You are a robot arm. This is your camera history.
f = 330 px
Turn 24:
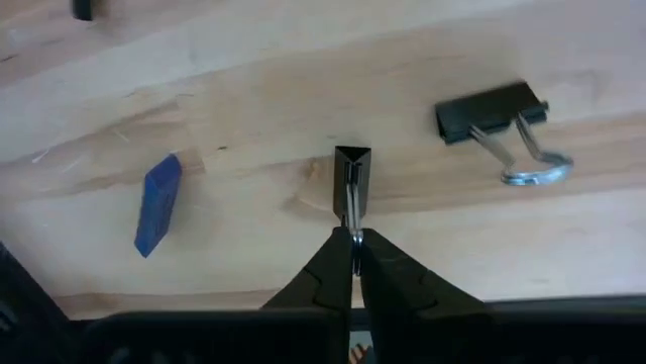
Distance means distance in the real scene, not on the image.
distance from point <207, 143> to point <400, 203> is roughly 9.2 cm
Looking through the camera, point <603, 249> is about 15.2 cm away.
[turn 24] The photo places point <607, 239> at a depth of 14.9 cm.
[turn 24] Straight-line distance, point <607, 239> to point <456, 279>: 6.9 cm.
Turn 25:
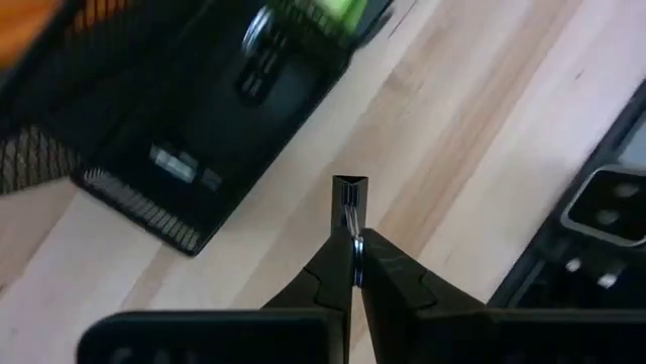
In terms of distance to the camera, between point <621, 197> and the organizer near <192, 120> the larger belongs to point <621, 197>.
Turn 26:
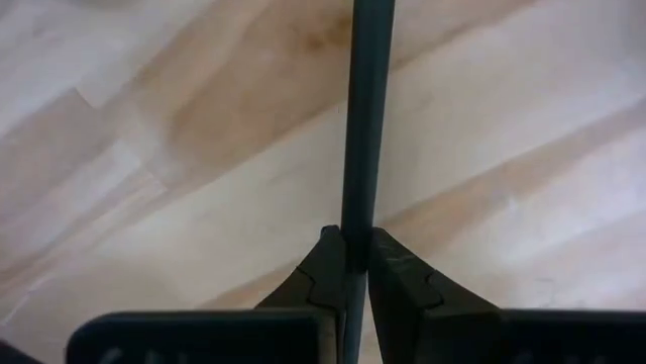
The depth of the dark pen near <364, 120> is 9.0 cm.
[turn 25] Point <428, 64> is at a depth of 17.9 cm.
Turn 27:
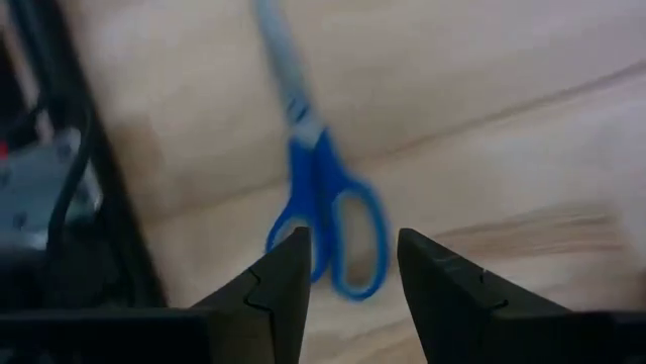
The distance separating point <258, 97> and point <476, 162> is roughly 13.2 cm.
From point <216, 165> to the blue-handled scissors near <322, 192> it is 7.3 cm.
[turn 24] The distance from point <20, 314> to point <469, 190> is 27.4 cm.
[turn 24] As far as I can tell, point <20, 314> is 20.4 cm from the camera.
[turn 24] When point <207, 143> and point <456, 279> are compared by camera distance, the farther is point <456, 279>.
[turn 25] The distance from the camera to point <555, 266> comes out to 20.8 cm.
